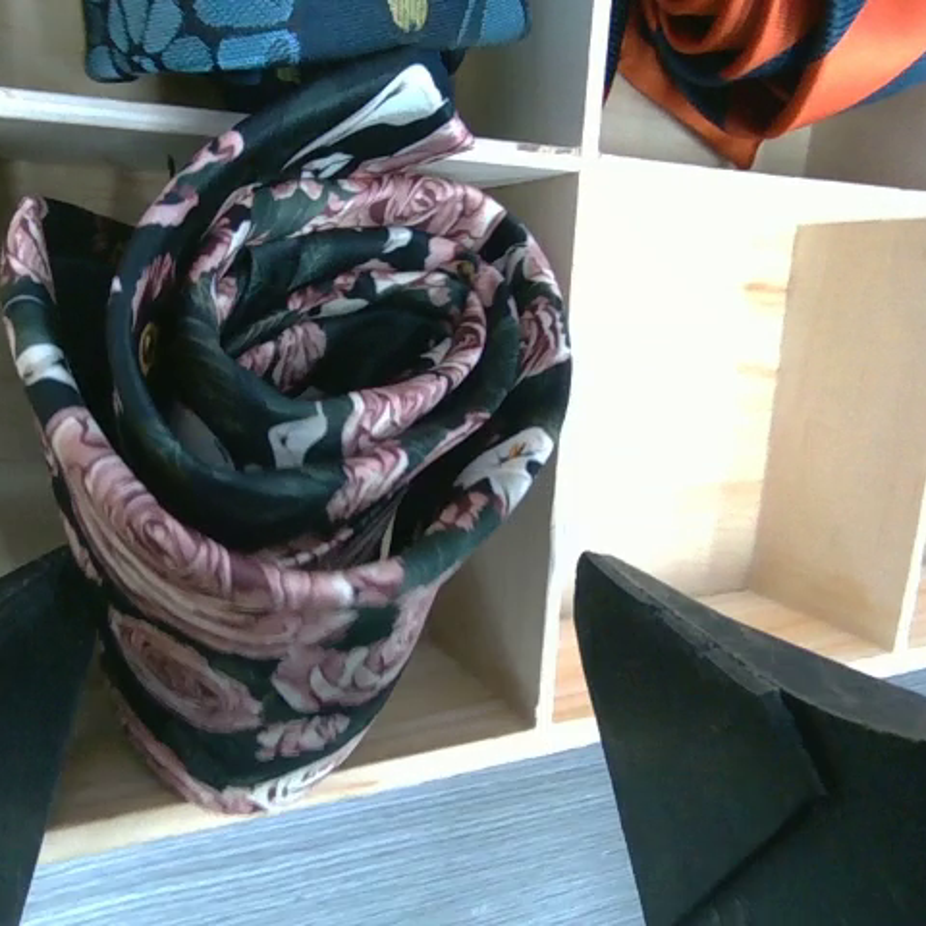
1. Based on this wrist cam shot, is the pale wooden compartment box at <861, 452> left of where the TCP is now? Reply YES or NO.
NO
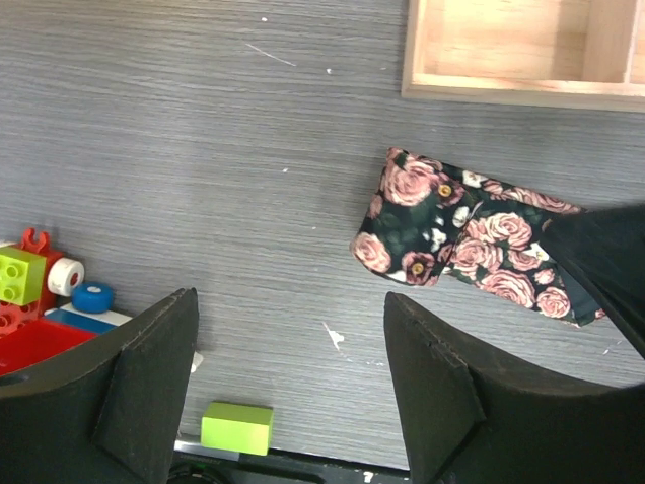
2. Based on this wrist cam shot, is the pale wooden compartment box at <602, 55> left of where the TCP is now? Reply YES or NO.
NO
